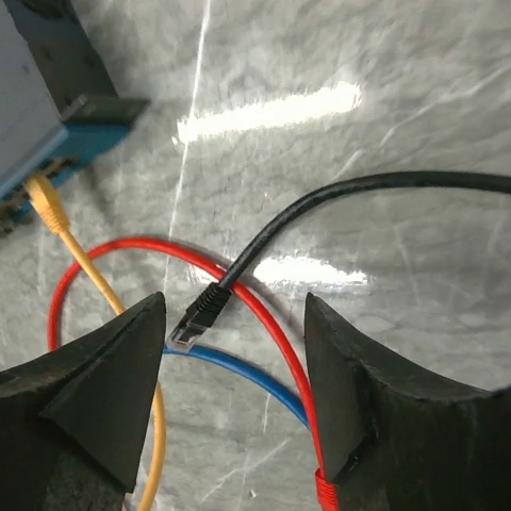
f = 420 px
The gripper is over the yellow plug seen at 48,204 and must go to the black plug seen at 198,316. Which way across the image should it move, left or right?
Right
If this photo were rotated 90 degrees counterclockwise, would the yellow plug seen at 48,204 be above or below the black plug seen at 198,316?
Below
